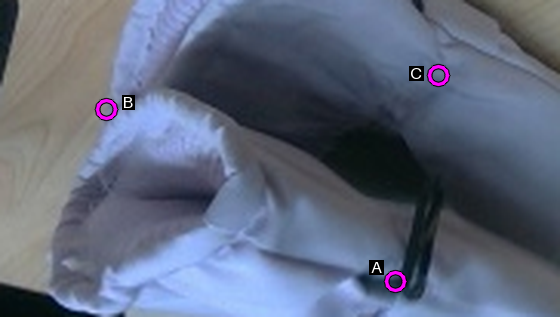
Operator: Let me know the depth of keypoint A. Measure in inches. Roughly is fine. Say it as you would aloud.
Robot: Six inches.
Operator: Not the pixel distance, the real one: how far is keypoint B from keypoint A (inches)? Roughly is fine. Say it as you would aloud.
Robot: Six inches.
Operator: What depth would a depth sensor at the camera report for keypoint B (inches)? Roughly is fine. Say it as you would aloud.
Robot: Eleven inches.
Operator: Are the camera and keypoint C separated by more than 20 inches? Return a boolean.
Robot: False
